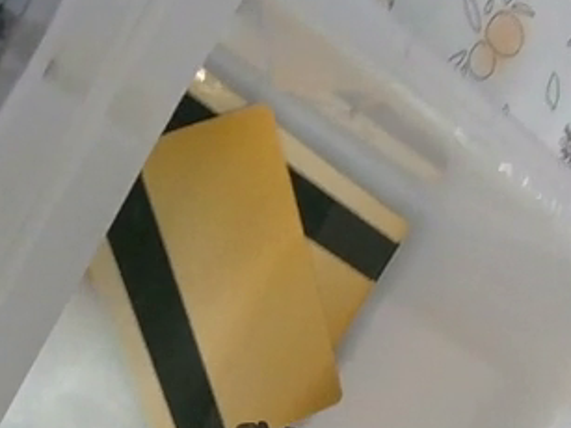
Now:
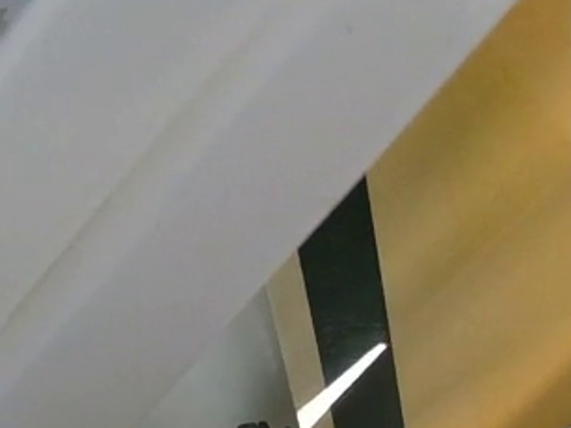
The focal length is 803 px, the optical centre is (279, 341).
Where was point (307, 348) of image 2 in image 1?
[131, 366]
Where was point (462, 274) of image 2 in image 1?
[229, 304]
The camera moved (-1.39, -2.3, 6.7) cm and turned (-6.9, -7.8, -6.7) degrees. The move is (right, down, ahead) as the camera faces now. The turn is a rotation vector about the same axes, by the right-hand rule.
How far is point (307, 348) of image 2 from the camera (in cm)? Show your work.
In image 1: (131, 366)
Lens distortion: small
Corrected for the turn = (131, 366) rotated by (6.9, 7.8, 6.7) degrees = (245, 259)
Parallax in y = 259 - 348 = -89 px
Pixels from centre = 259 - 341 = -82 px
Depth = (focal length * move down - pixels from centre * move ahead) / parallax = (803 * (-2.3) - (-82) * 6.7) / (-89) = (-1846.9 - (-549.4)) / (-89) = -1297.5 / (-89) = 14.6 cm
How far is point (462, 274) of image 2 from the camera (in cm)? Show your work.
In image 1: (229, 304)
Lens distortion: small
Corrected for the turn = (229, 304) rotated by (6.9, 7.8, 6.7) degrees = (349, 207)
Parallax in x = 349 - 462 = -113 px
Pixels from centre = 349 - 279 = 70 px
Depth = (focal length * move right - pixels from centre * move ahead) / parallax = (803 * (-1.39) - 70 * 6.7) / (-113) = (-1116.17 - 469) / (-113) = -1585.17 / (-113) = 14.0 cm
